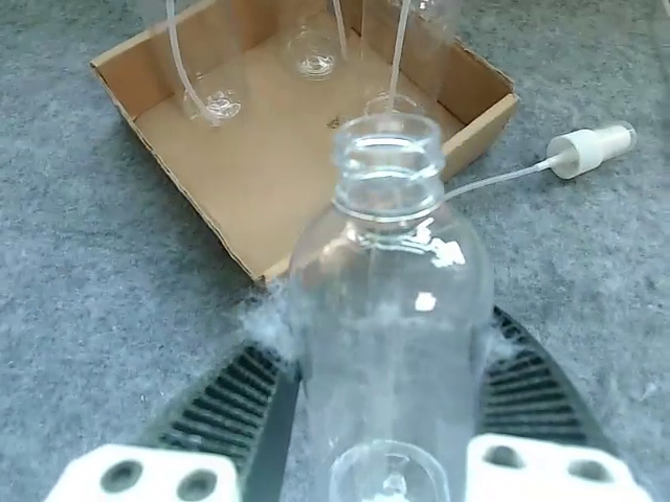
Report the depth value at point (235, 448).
0.084 metres
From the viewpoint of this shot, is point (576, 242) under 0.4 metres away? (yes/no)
yes
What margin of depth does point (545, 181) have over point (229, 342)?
0.036 metres
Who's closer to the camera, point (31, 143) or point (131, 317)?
point (131, 317)
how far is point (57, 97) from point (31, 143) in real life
0.034 metres
